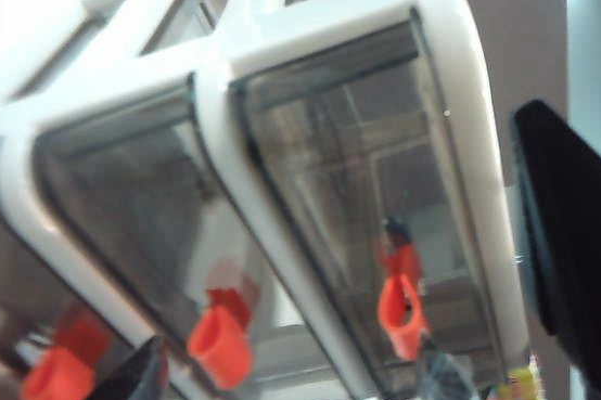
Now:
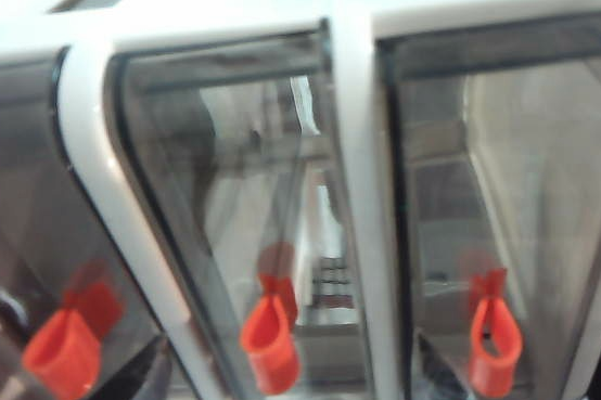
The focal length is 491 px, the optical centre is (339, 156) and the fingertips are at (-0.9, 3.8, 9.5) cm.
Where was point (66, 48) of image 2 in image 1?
out of view
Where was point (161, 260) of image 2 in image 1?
[114, 293]
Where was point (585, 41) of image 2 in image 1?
[402, 47]
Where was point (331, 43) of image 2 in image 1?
[194, 94]
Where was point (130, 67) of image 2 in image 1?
[51, 143]
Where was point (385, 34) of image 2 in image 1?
[237, 76]
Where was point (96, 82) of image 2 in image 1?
[21, 162]
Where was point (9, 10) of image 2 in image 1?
out of view
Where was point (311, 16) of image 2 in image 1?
[183, 72]
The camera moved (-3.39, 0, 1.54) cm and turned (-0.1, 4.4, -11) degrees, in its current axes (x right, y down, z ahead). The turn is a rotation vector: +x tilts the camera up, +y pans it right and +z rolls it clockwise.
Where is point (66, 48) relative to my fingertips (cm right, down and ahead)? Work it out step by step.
In image 1: out of view, so can't triangulate
Depth by eye ≈ 9.2 cm
Right of the camera = (x - centre x) × depth / focal length = (66 - 339) × 9.2 / 491 = -5.1 cm
Down from the camera = (y - centre y) × depth / focal length = (48 - 156) × 9.2 / 491 = -2.0 cm
Offset = (right, down, depth) - fingertips = (-5.1, -2.0, 9.2) - (-0.9, 3.8, 9.5) = (-4.2, -5.8, -0.3) cm
Between the fingers? no
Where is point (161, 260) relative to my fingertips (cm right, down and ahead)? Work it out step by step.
In image 1: (114, 293)
Lens distortion: small
With the camera's turn undone = (114, 293) rotated by (0.1, -4.4, 11) degrees = (44, 247)
Shift in x = 44 - 161 = -117 px
Pixels from centre = 44 - 339 = -295 px
Depth = (focal length × move right - pixels from centre × move ahead) / shift = (491 × (-3.39) - (-295) × 1.54) / (-117) = (-1664.49 - (-454.3)) / (-117) = -1210.19 / (-117) = 10.3 cm
Right of the camera = (x - centre x) × depth / focal length = (161 - 339) × 10.3 / 491 = -3.7 cm
Down from the camera = (y - centre y) × depth / focal length = (260 - 156) × 10.3 / 491 = 2.2 cm
Offset = (right, down, depth) - fingertips = (-3.7, 2.2, 10.3) - (-0.9, 3.8, 9.5) = (-2.8, -1.6, 0.8) cm
Between the fingers? maybe
